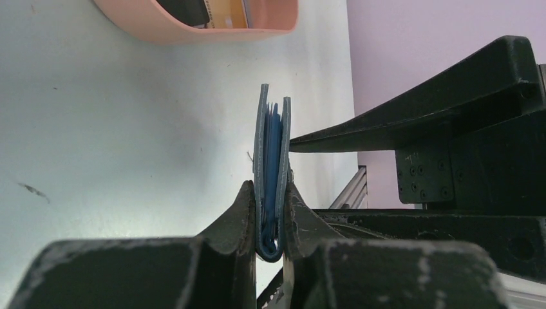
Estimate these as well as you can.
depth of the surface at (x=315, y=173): 42.2 cm.
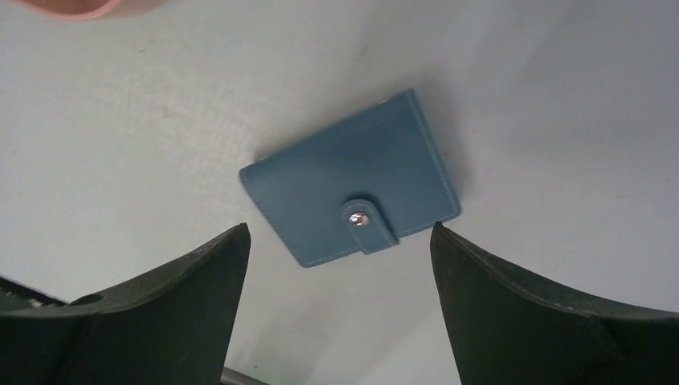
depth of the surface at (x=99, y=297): 7.6 cm.
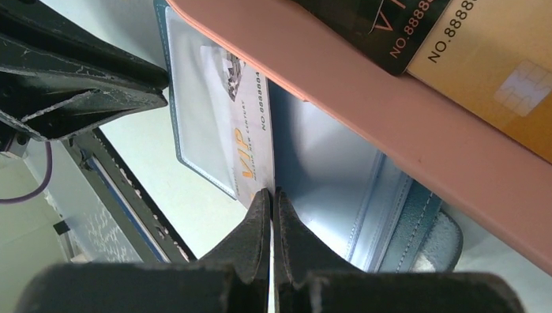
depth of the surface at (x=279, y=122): 14.8 cm.
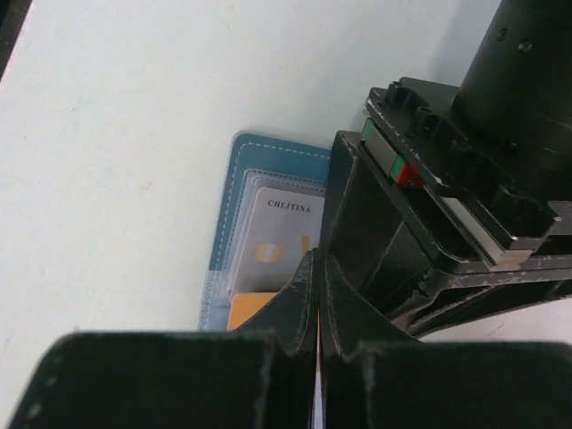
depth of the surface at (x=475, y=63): 11.0 cm.
